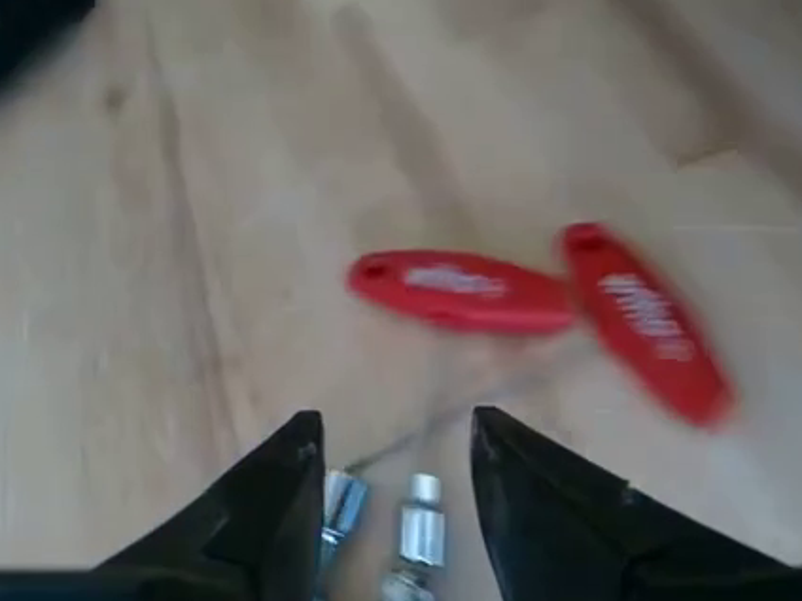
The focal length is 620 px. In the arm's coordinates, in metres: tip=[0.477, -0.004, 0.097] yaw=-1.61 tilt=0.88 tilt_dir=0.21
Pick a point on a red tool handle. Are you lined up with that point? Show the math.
Red tool handle: at (628, 301)
Going straight down, the gripper lands at: (461, 527)
Error right in the image ≈ 0.060 m
Error up in the image ≈ 0.062 m
Image right, in the arm's axes = (cos(yaw), sin(yaw)) = (cos(-1.61), sin(-1.61)) = (-0.039, -0.999)
Image up, in the arm's axes = (-sin(yaw), cos(yaw)) = (0.999, -0.039)
Move = error right · image right + error up · image up = 0.060 · (-0.039, -0.999) + 0.062 · (0.999, -0.039) = (0.060, -0.062) m
Target = tip + move = (0.477, -0.004) + (0.060, -0.062) = (0.537, -0.066) m
Length of the move = √(0.060² + (-0.062)²) = 0.086 m
Lined up (within 0.02 m)? 0.086 ≥ 0.02, so no
